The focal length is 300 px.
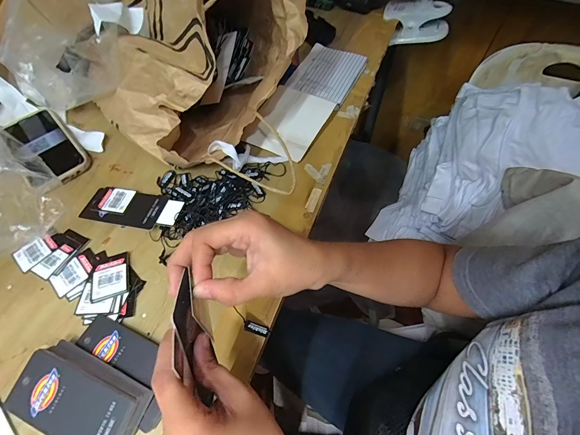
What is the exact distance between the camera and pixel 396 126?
3.718 feet

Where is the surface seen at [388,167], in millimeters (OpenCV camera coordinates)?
(349, -175, 1061)

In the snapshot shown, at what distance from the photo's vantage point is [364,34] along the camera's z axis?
0.61m

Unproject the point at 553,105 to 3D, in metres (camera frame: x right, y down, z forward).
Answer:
(0.541, -0.229, 0.619)

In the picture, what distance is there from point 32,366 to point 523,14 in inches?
38.12

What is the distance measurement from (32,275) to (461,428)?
44.1 cm

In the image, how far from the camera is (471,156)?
23.62 inches

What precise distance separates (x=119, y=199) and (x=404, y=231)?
557 mm

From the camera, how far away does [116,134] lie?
1.460 feet

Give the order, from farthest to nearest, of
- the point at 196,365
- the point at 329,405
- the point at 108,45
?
the point at 329,405 > the point at 108,45 > the point at 196,365

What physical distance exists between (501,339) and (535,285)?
5.1cm

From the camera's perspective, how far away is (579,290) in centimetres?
20.3

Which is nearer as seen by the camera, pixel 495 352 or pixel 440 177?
pixel 495 352

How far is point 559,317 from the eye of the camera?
20.2 centimetres

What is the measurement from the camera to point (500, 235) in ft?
1.51

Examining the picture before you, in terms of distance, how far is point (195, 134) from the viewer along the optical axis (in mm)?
437

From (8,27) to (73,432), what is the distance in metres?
0.41

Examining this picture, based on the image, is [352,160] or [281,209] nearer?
[281,209]

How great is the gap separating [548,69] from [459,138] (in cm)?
32.0

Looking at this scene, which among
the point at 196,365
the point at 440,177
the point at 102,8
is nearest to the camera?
the point at 196,365

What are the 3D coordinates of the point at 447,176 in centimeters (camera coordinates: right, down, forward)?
(31.0, -8.0, 58.7)

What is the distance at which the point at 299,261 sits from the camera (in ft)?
0.69

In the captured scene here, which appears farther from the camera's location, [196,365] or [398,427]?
[398,427]
